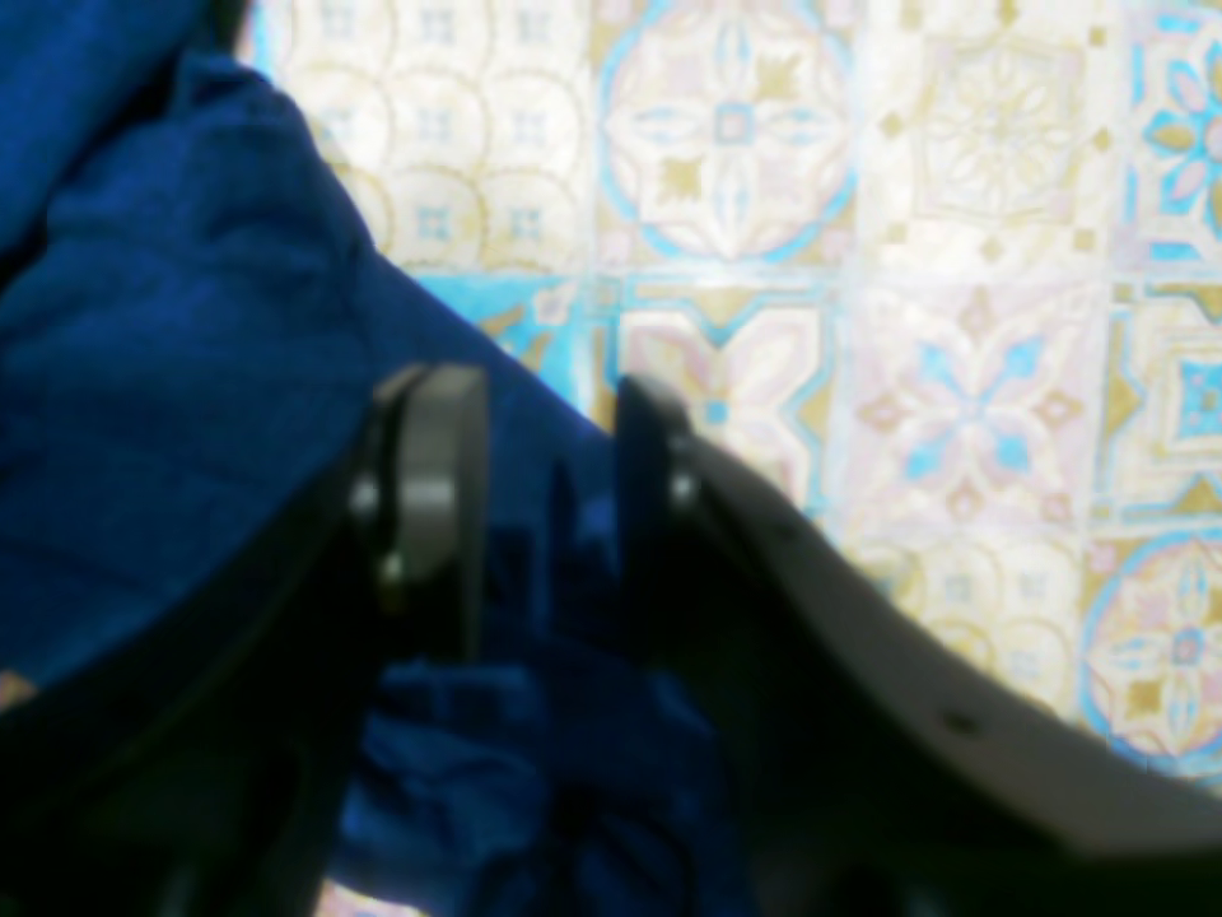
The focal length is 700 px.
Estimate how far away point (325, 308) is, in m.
0.184
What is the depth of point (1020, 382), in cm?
23.8
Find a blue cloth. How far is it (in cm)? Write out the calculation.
Location: (74, 316)
Edge pixels: (5, 668), (417, 286)
Apparent size = √((417 − 5)² + (668 − 286)²) = 562 px
True size ≈ 14.8 cm
Depth = focal length × true size ÷ apparent size = 700 × 14.8 ÷ 562 = 18.4 cm
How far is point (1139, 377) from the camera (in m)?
0.244
